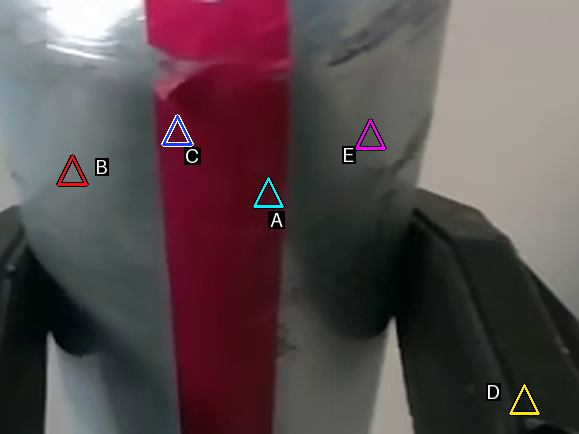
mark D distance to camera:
0.08 meters
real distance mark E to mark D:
0.03 meters
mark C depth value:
0.08 meters
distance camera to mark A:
0.08 meters
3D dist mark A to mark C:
0.01 meters
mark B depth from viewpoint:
0.08 meters
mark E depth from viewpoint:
0.09 meters
